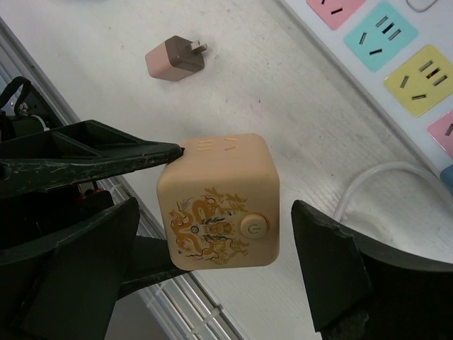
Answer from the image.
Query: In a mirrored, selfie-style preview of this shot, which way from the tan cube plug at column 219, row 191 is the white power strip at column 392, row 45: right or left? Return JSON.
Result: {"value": "left"}
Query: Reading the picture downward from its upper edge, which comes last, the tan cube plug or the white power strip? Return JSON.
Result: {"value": "the tan cube plug"}
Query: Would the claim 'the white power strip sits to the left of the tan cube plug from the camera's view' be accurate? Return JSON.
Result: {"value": "no"}
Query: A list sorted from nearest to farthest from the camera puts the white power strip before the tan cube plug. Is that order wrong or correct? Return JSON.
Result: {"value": "wrong"}
